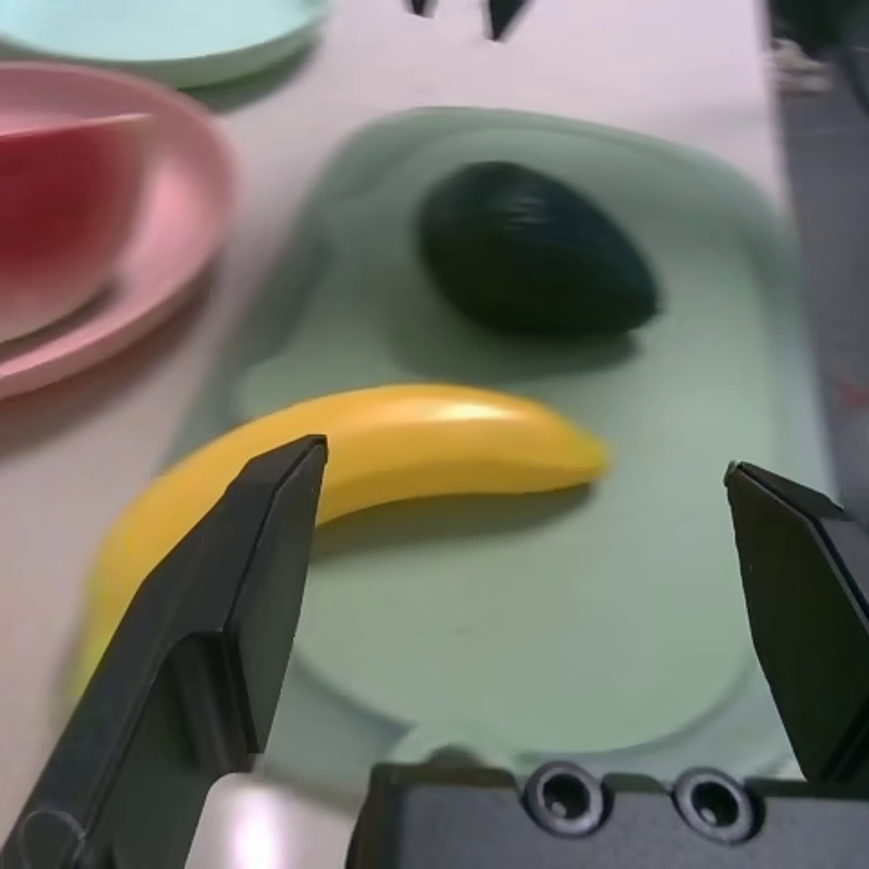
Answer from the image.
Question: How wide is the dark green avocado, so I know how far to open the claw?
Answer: 5.6 centimetres, roughly.

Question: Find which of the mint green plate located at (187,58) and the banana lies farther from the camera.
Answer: Looks like the mint green plate.

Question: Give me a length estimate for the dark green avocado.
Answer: 8.1 centimetres.

